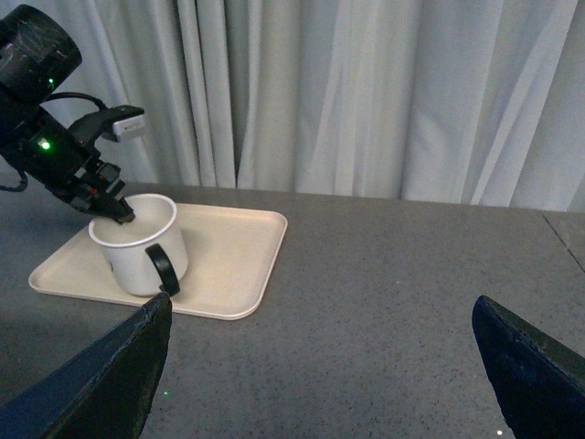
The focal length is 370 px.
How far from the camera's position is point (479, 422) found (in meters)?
0.311

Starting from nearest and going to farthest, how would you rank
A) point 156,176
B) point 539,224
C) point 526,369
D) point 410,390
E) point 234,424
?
1. point 526,369
2. point 234,424
3. point 410,390
4. point 539,224
5. point 156,176

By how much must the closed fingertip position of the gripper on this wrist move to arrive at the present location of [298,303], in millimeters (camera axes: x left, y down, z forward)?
(1, 72, 334)

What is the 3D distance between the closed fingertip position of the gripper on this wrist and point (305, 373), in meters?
0.282

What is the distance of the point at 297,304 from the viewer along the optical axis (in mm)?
435

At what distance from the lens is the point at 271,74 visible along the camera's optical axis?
563 mm

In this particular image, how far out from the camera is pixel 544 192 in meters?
0.580

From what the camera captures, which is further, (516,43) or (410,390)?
(516,43)

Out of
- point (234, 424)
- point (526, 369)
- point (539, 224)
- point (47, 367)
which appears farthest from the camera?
point (539, 224)

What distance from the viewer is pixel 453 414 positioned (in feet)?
1.041

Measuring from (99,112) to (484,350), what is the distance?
0.427 metres

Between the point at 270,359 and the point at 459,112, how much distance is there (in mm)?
425

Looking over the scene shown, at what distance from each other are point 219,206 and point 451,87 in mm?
407

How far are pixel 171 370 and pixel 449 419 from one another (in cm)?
26.1

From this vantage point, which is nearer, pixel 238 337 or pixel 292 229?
pixel 238 337

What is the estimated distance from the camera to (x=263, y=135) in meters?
0.629

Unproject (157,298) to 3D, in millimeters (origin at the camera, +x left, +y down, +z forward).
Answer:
(35, 19, 94)

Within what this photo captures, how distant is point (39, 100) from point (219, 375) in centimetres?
30.6

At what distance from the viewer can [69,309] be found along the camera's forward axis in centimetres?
43.1

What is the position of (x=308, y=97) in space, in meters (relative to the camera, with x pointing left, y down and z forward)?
(-0.024, -0.195, 0.560)

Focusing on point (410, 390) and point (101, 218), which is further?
point (101, 218)

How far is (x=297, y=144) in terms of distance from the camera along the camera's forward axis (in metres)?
0.620

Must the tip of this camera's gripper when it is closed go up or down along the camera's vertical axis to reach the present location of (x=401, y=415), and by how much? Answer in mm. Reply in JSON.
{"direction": "down", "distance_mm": 146}

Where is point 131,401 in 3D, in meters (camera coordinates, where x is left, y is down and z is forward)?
(0.035, 0.039, 0.079)

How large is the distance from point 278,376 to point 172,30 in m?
0.516

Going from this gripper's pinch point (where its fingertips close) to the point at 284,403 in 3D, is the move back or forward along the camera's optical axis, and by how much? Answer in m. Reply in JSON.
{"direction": "forward", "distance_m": 0.227}

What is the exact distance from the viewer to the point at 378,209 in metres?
0.625
